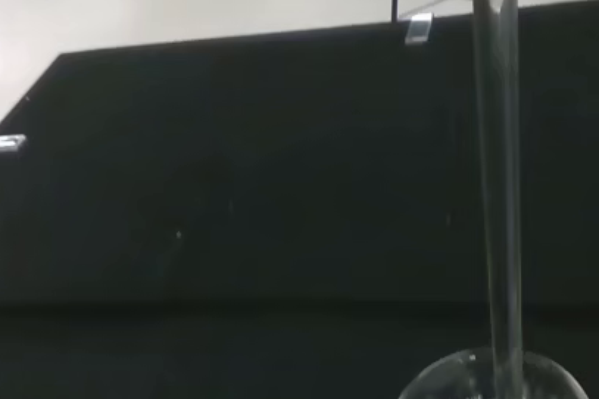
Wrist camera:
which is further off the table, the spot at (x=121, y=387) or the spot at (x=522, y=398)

the spot at (x=522, y=398)

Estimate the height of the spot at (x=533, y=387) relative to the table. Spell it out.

eight centimetres

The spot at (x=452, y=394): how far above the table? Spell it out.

eight centimetres

